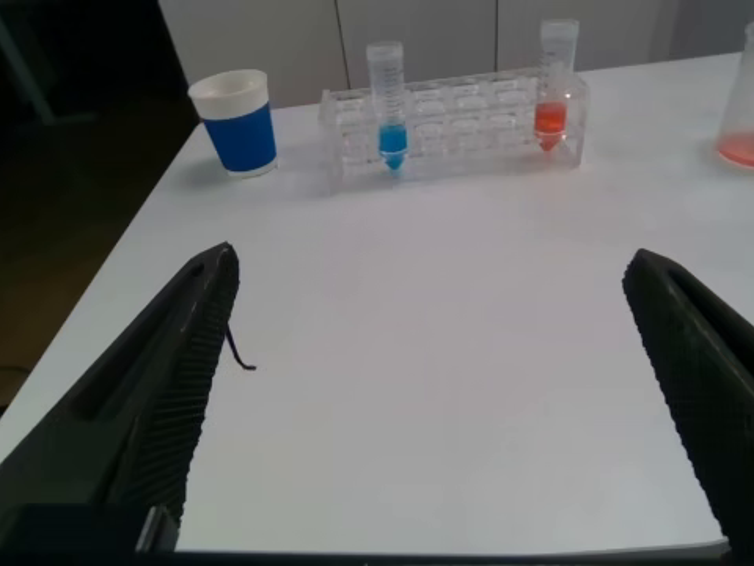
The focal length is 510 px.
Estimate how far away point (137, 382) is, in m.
0.079
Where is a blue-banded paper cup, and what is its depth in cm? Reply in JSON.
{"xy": [230, 96], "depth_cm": 47.1}
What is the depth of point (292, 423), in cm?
29.7
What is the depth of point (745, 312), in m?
0.320
